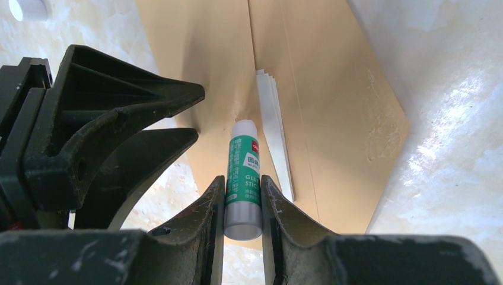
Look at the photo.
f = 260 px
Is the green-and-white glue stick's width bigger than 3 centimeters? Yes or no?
no
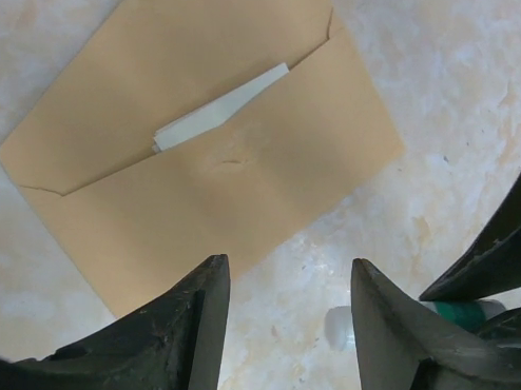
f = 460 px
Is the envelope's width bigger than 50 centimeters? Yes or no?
no
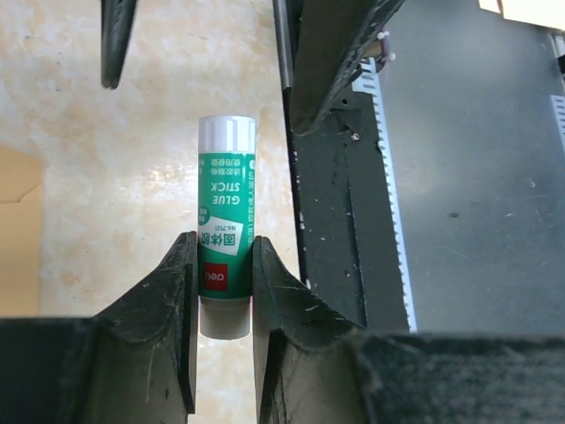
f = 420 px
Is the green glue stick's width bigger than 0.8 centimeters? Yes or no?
yes
